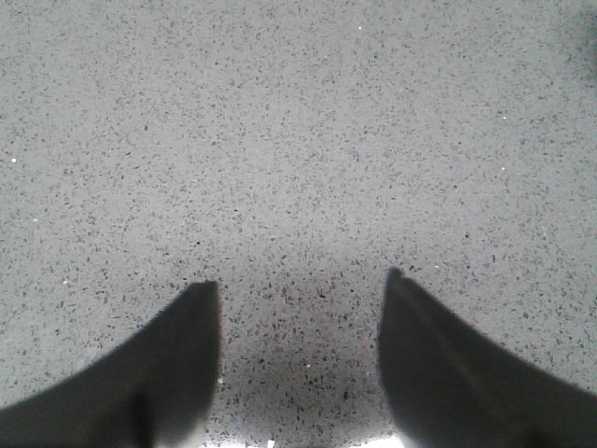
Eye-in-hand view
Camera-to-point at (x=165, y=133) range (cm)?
31.1 centimetres

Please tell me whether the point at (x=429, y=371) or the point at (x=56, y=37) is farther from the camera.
The point at (x=56, y=37)

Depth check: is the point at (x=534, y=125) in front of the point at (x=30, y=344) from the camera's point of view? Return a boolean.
False

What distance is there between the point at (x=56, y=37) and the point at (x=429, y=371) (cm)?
36.1 centimetres

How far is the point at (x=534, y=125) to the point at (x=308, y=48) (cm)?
16.5 centimetres

